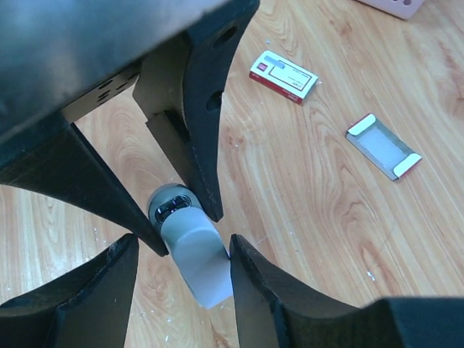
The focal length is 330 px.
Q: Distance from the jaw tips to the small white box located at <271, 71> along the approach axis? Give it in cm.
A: approximately 26.5cm
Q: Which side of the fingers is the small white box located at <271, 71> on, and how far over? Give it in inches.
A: 3.5in to the right
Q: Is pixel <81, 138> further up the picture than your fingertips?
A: yes
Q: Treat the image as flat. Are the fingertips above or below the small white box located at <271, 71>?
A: below
